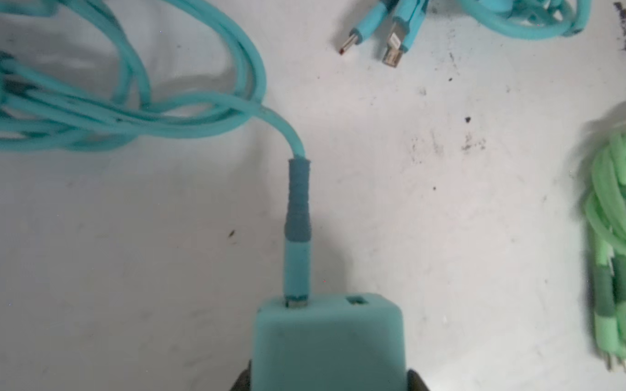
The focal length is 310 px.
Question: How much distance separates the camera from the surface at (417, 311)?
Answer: Looks like 11.6 centimetres.

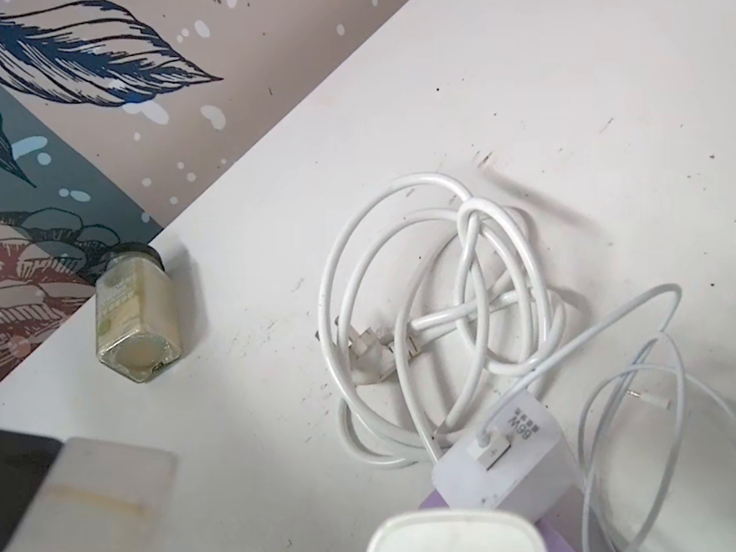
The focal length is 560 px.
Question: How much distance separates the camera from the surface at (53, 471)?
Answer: Looks like 10.3 centimetres.

